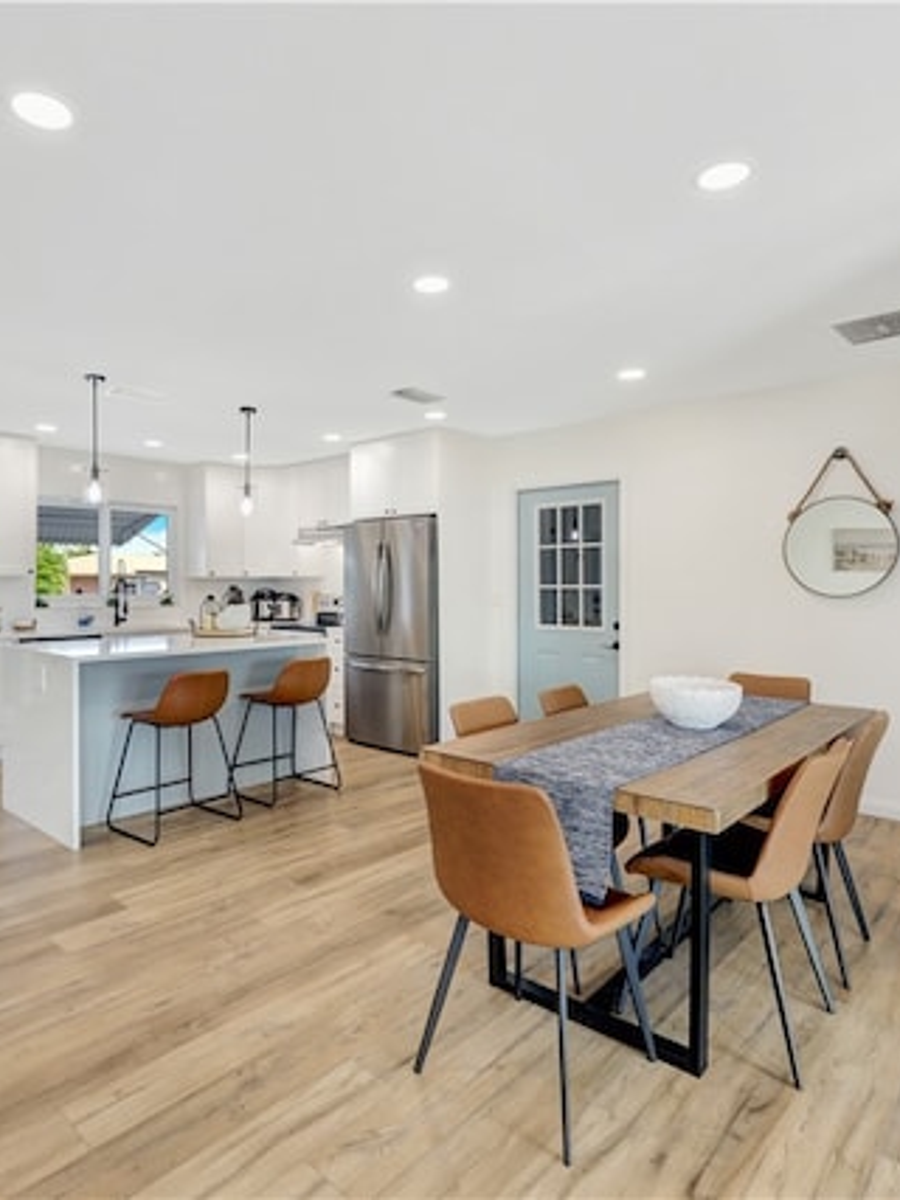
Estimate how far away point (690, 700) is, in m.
2.676
